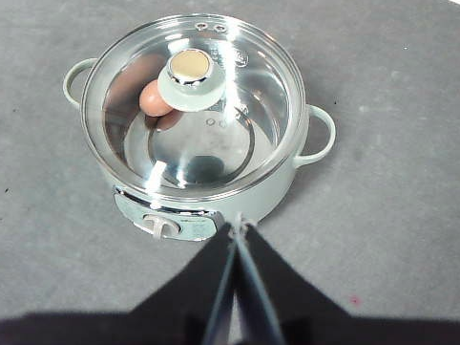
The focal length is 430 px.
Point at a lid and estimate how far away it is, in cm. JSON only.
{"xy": [211, 150], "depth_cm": 56.0}
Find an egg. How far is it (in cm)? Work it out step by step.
Location: (154, 106)
Endpoints: (144, 87), (160, 115)
Size in the image = √((160 − 144)² + (115 − 87)²) = 32 px
Real size ≈ 3.9 cm
Depth = focal length × real size ÷ size in the image = 430 × 3.9 ÷ 32 = 52.4 cm
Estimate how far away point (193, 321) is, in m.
0.064
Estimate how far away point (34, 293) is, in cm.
49.3
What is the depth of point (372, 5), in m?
0.720
